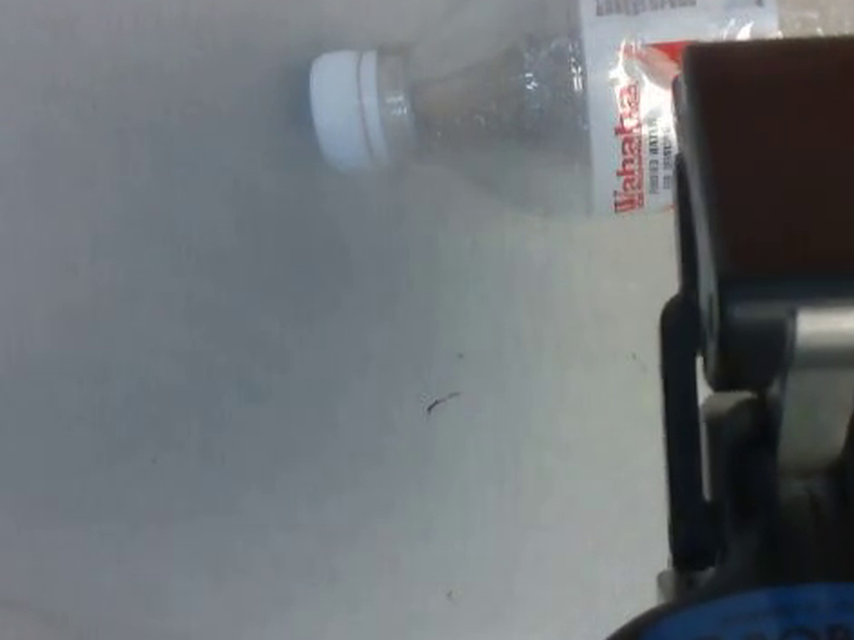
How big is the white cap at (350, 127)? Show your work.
Real size ≈ 3.2 cm
Endpoints: (340, 51), (356, 171)
Size in the image = √((356 − 340)² + (171 − 51)²) = 121 px
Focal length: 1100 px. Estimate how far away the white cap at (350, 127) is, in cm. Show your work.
Depth = focal length × real size ÷ size in the image = 1100 × 3.2 ÷ 121 = 29.1 cm
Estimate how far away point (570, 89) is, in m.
0.28
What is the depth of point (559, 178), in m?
0.29
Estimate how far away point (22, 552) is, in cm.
47.5
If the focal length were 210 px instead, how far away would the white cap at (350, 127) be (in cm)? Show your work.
Depth = focal length × real size ÷ size in the image = 210 × 3.2 ÷ 121 = 5.6 cm
